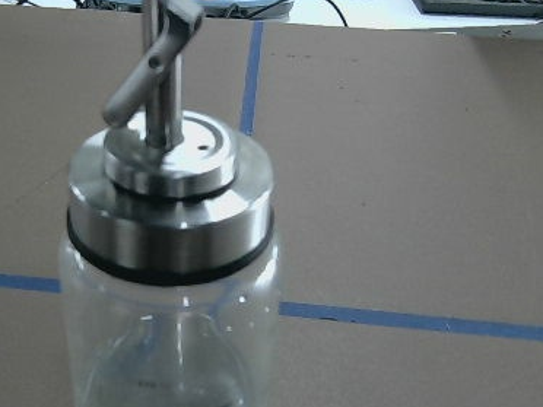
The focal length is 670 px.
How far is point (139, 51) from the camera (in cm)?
61.7
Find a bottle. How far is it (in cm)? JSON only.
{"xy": [171, 247], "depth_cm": 15.0}
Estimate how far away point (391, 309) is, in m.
0.359
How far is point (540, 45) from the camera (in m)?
0.650
